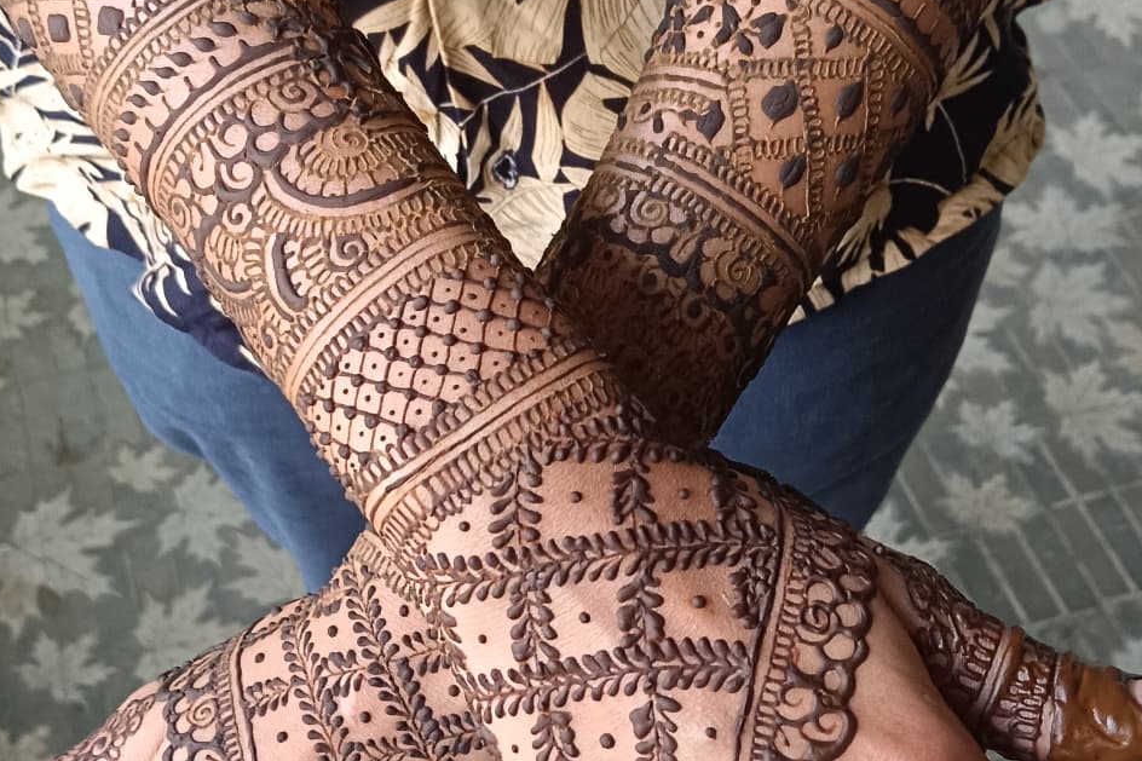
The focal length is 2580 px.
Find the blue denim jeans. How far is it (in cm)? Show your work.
Pixel: (771, 426)
Opposite edges: (137, 413), (945, 378)
Size in pixels = √((945 - 137)² + (413 - 378)²) = 809 px
Real size ≈ 35.0 cm
Distance = focal length × real size / size in pixels = 2580 × 35.0 / 809 = 111.6 cm
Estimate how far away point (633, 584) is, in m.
0.79
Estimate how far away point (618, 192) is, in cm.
87.3
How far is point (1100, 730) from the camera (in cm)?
81.3
